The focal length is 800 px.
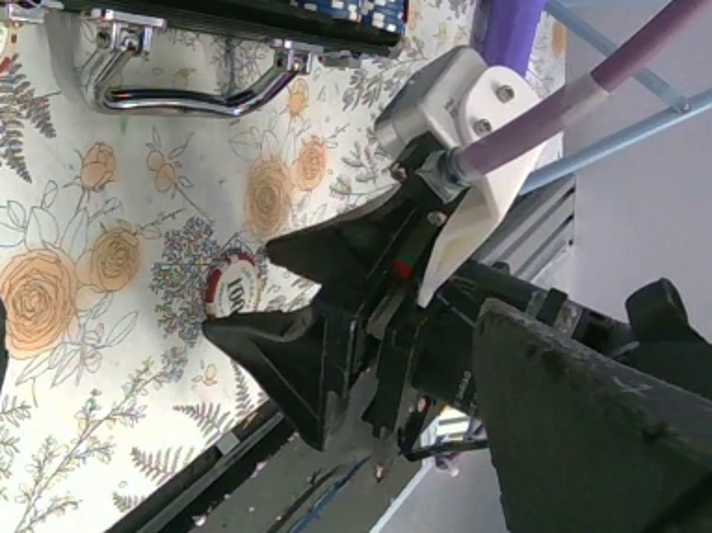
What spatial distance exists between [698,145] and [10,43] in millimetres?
707

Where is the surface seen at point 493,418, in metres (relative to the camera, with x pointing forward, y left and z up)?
(0.140, -0.022, -0.025)

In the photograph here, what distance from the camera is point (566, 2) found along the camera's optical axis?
2.121 ft

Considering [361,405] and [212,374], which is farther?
[212,374]

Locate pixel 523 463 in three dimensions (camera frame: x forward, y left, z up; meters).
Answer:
(0.126, -0.024, -0.029)

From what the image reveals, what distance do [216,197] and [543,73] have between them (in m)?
0.47

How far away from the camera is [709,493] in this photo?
0.08 m

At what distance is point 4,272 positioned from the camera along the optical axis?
10.66 inches

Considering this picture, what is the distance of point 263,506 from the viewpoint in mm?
444

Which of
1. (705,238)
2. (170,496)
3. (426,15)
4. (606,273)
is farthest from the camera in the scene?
(606,273)

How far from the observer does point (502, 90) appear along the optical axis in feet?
0.86

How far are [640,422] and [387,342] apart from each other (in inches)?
8.08

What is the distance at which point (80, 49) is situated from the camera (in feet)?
0.93

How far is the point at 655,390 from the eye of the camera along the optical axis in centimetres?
10.6

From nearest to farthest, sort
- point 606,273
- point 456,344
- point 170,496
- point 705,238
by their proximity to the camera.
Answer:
point 456,344
point 170,496
point 705,238
point 606,273

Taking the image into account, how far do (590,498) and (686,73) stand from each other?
765 millimetres

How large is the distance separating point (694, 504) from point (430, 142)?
175 millimetres

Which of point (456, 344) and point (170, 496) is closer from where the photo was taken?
point (456, 344)

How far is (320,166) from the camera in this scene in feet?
1.45

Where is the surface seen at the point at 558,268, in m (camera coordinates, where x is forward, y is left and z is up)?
(0.880, -0.208, 0.000)

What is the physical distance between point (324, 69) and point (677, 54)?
478 millimetres

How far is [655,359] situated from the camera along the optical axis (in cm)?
22.8
